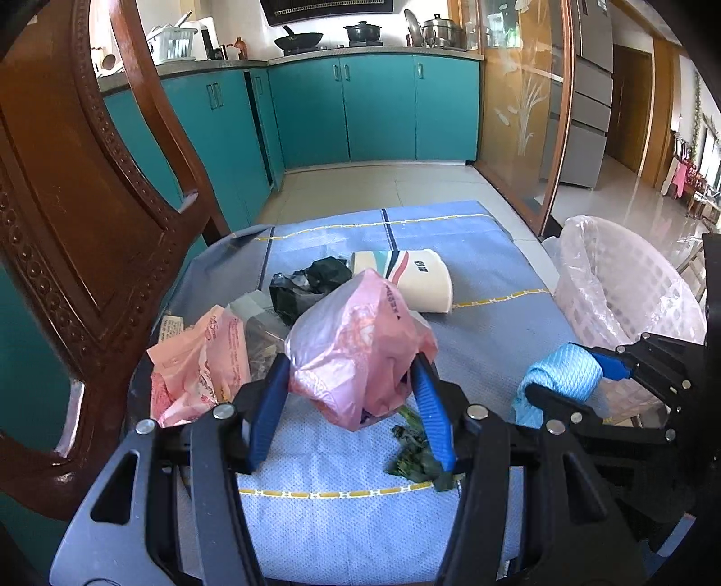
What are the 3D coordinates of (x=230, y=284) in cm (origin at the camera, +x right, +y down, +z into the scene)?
(-14.2, -0.7, 31.2)

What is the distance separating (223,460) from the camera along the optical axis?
5.4 cm

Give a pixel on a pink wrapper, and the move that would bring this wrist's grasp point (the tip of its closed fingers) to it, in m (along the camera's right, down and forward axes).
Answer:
(194, 361), offset (-0.109, 0.016, 0.039)

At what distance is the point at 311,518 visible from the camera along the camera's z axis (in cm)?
13.8

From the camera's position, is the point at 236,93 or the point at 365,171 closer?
the point at 236,93

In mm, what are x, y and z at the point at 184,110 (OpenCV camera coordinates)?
(-484, -525, 575)

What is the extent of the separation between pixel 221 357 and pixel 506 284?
0.909ft

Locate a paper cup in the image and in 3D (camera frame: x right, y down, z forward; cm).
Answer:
(415, 280), at (5.6, -0.8, 23.2)

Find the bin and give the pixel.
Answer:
(622, 289)

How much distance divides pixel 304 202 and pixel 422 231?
1132 mm

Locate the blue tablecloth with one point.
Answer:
(316, 523)

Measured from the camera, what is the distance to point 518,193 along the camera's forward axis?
1139 mm

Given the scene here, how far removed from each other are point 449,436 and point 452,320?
0.182m

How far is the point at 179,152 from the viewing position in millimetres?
268

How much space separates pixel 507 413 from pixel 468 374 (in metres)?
0.046

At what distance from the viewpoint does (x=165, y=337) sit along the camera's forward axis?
0.206 m

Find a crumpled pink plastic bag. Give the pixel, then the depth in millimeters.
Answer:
(356, 347), 91 millimeters

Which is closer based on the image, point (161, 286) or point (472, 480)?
point (472, 480)

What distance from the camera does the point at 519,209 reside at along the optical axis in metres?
1.141

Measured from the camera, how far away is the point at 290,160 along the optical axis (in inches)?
63.04

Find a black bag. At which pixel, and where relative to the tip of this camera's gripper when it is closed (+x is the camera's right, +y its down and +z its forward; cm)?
(311, 284), offset (-3.3, -3.9, 10.9)

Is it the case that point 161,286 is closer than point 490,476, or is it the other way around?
point 490,476

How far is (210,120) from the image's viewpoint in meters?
0.731
